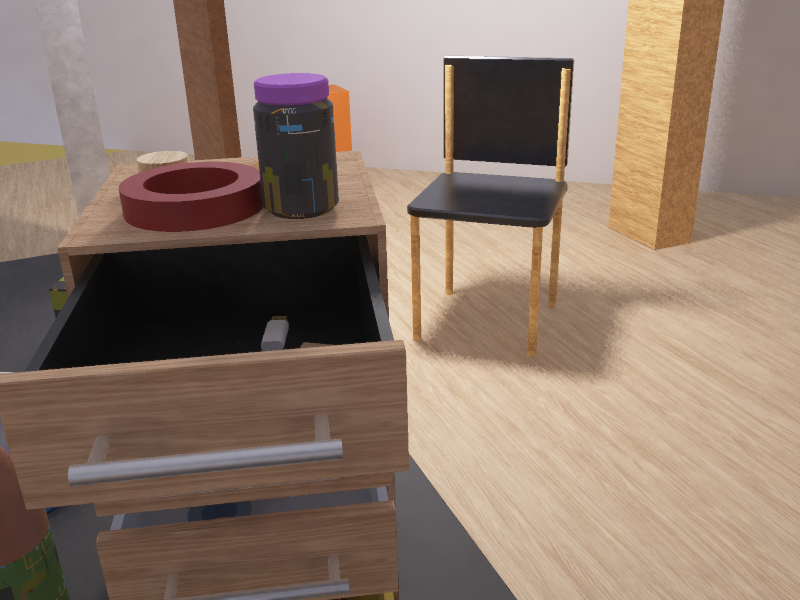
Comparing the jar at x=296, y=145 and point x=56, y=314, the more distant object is point x=56, y=314.
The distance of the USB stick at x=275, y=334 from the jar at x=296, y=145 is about 14.7 cm.
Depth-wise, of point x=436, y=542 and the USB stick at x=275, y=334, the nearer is the USB stick at x=275, y=334.
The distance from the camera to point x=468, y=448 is 205.4 cm.
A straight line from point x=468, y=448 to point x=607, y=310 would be 96.7 cm long.
